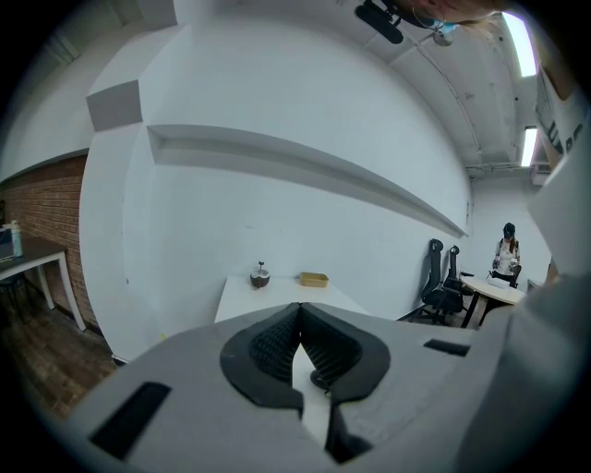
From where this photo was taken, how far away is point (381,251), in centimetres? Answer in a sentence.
In this image, the depth of point (381,251) is roughly 111.7 centimetres.
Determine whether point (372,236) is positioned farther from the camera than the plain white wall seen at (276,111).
yes
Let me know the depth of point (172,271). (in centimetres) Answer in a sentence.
In this image, the depth of point (172,271) is roughly 62.9 centimetres.
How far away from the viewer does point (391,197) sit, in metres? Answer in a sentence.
Seen from the camera, point (391,197) lies at a depth of 1.090 metres.
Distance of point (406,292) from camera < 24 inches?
no
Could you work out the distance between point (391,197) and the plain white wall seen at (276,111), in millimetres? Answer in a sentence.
From point (391,197) to the plain white wall seen at (276,111) it is 1126 millimetres.
